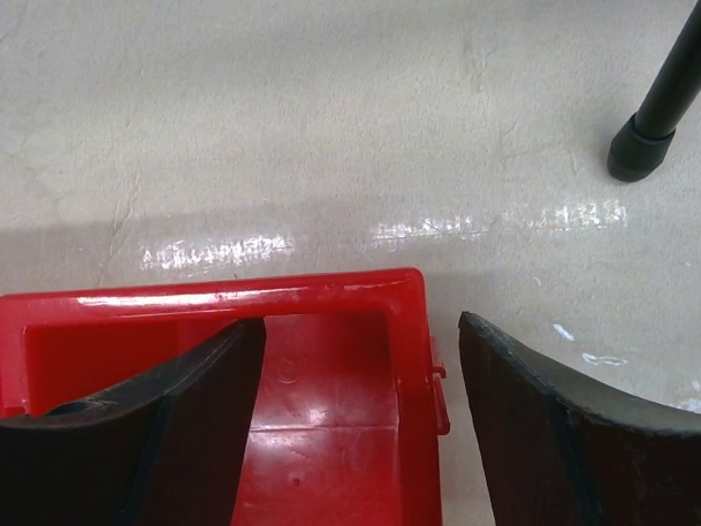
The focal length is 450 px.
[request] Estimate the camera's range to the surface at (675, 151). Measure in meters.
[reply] 0.17 meters.
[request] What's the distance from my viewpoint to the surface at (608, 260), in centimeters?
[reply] 18 centimeters.
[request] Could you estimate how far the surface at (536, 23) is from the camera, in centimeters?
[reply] 18 centimeters.
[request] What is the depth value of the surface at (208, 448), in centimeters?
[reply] 10 centimeters.
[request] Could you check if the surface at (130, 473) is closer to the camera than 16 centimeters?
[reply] Yes.
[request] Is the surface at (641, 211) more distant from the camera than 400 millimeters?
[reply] No.
